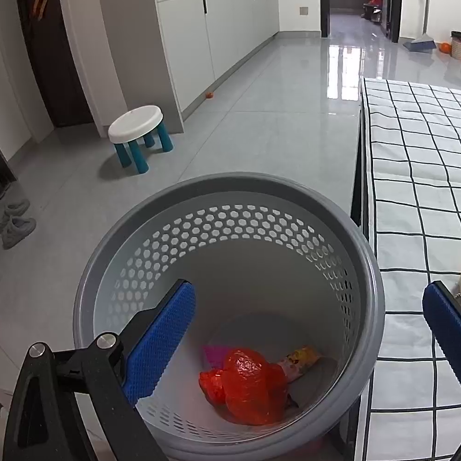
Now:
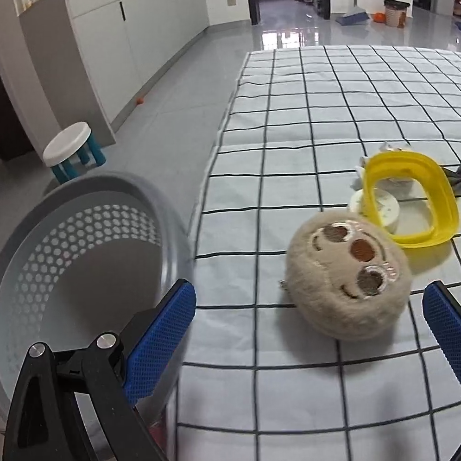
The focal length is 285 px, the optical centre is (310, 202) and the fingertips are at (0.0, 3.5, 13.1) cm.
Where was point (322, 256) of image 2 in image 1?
out of view
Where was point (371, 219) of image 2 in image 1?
out of view
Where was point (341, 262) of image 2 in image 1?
out of view
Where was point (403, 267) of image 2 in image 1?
out of view
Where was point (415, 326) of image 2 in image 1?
out of view
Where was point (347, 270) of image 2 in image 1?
out of view
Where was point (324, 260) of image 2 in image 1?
out of view
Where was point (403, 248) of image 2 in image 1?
out of view
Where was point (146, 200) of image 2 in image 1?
[328, 213]
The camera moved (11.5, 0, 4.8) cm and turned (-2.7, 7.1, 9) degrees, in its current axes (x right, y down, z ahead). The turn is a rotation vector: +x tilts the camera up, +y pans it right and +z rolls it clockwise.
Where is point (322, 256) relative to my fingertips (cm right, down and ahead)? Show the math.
Same point in image 1: out of view, so can't triangulate
Depth by eye ≈ 14.2 cm
Right of the camera = (x − centre x) × depth ÷ focal length = (322 − 310) × 14.2 ÷ 285 = 0.6 cm
Down from the camera = (y − centre y) × depth ÷ focal length = (256 − 202) × 14.2 ÷ 285 = 2.7 cm
Offset = (right, down, depth) − fingertips = (0.6, 2.7, 14.2) − (0.0, 3.5, 13.1) = (0.6, -0.8, 1.1) cm
Is that point where the fingertips would close? maybe
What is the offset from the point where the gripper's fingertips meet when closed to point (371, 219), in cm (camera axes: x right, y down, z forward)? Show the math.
Same point in image 1: out of view, so can't triangulate
Depth by eye ≈ 18.2 cm
Right of the camera = (x − centre x) × depth ÷ focal length = (371 − 310) × 18.2 ÷ 285 = 3.9 cm
Down from the camera = (y − centre y) × depth ÷ focal length = (219 − 202) × 18.2 ÷ 285 = 1.1 cm
Offset = (right, down, depth) − fingertips = (3.9, 1.1, 18.2) − (0.0, 3.5, 13.1) = (3.9, -2.4, 5.1) cm
Is that point where the fingertips would close? no
